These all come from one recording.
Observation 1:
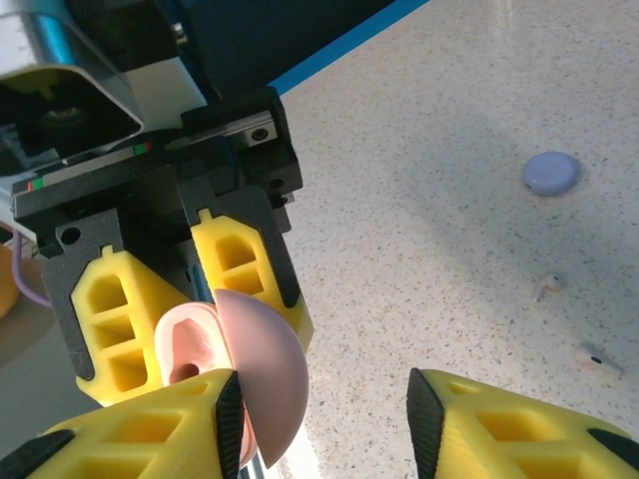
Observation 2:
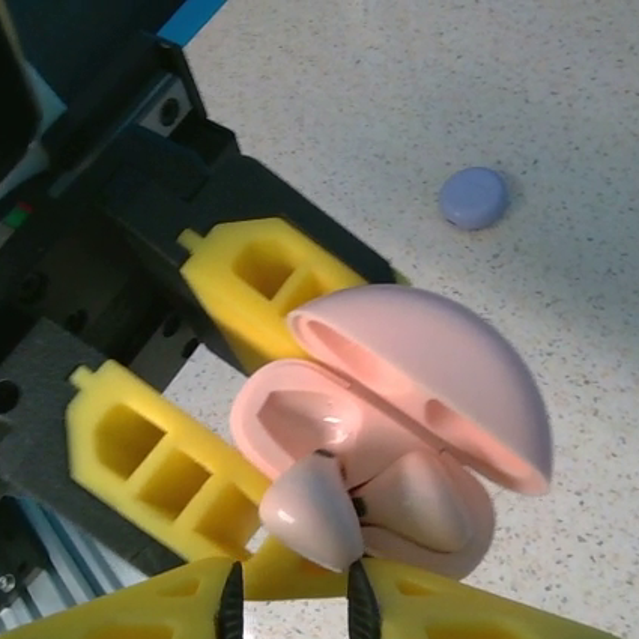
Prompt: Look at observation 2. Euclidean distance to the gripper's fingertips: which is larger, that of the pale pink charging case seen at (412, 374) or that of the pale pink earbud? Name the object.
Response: The pale pink charging case.

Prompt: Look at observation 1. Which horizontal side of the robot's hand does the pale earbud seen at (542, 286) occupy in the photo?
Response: Right.

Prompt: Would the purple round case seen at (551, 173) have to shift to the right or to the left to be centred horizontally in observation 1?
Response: Left.

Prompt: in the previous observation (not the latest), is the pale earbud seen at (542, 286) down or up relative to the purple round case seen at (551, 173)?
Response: Down.

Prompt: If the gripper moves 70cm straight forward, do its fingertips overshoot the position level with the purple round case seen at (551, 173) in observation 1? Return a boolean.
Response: True

